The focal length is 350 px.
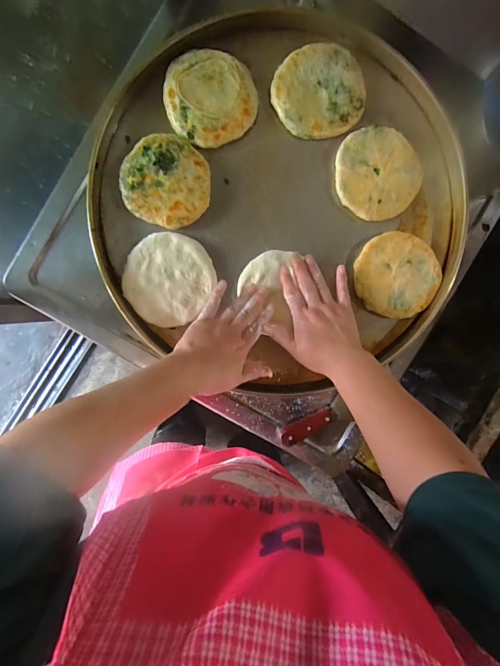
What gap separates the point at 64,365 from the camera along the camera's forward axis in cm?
118.5

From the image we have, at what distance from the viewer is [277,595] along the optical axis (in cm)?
19.4

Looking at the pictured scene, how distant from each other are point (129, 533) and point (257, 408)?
0.334m

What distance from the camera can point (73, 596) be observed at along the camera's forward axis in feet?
0.580

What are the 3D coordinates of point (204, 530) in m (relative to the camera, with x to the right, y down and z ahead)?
(-0.032, 0.139, 0.244)

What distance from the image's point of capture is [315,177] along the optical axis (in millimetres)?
509

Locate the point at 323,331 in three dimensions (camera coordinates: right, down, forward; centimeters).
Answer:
(9.6, -0.2, 45.5)

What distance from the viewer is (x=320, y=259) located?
514mm

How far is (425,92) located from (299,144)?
0.191 m

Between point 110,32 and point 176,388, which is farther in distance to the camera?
point 110,32

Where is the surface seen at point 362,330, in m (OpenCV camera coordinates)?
(0.171, -0.004, 0.530)

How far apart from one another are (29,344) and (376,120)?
47.73 inches

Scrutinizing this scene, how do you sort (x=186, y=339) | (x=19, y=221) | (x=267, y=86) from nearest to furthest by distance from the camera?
(x=186, y=339) < (x=267, y=86) < (x=19, y=221)

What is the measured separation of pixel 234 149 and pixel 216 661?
0.539m

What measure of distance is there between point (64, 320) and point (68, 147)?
0.279 metres

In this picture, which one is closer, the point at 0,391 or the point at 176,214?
the point at 176,214

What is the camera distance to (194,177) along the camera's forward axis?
0.480 m

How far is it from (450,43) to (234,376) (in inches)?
22.03

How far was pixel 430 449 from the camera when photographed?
33.4cm

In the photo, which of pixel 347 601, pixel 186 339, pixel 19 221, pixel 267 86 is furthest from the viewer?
pixel 19 221

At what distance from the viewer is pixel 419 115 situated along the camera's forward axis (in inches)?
20.12

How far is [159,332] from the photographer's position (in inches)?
20.10
